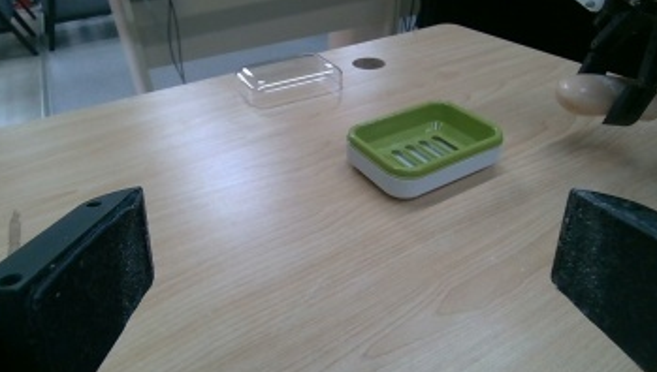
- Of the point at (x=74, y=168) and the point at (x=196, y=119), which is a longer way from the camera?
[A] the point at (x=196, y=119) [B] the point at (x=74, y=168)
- A
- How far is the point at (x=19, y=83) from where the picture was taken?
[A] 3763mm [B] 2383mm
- B
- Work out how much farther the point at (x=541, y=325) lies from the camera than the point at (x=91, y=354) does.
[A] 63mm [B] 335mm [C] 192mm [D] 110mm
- C
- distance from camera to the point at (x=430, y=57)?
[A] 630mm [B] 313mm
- A
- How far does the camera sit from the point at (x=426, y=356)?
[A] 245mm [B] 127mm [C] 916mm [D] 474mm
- A
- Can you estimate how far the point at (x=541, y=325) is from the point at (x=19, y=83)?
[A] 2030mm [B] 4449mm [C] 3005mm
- C
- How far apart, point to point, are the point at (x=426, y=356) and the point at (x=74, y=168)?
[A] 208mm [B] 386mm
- B
